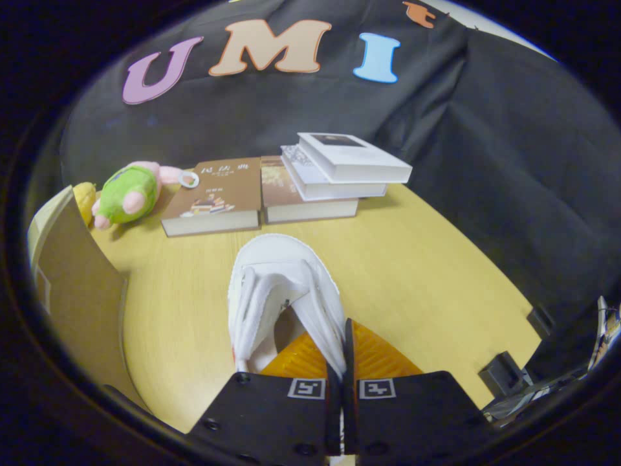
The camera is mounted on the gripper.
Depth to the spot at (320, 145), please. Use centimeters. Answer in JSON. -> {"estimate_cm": 41}
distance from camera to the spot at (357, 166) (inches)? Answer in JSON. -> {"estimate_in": 13}
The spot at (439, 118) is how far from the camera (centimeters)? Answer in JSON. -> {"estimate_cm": 64}
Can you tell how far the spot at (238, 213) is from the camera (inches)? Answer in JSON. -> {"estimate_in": 12}
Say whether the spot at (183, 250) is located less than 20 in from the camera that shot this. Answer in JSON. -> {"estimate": true}
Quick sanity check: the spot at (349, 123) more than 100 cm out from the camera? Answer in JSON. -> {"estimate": false}
